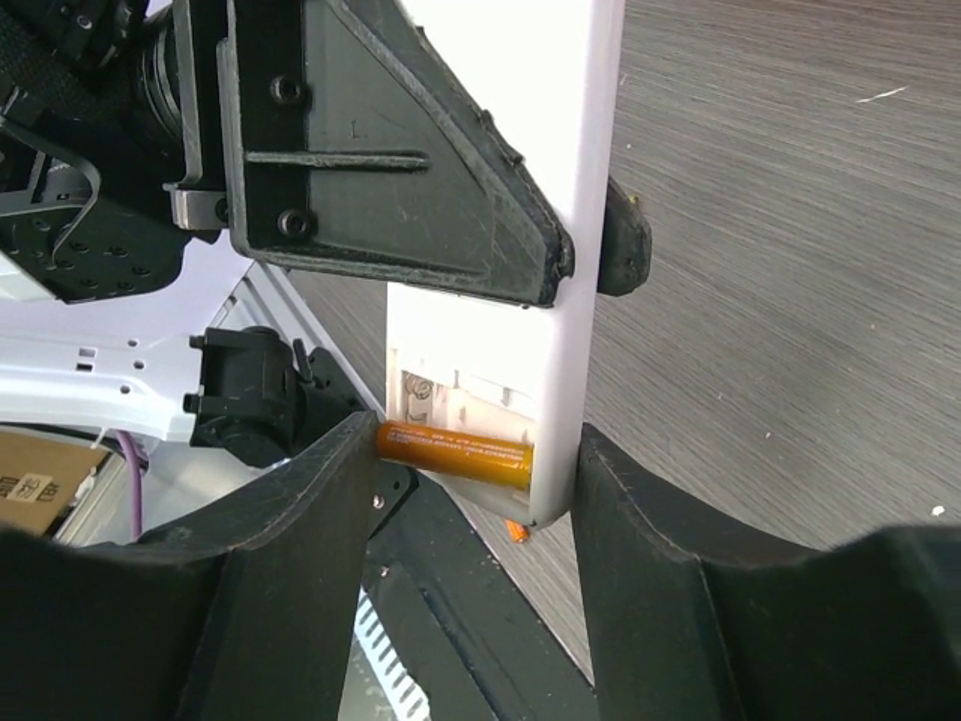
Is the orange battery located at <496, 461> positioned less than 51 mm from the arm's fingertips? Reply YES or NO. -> YES
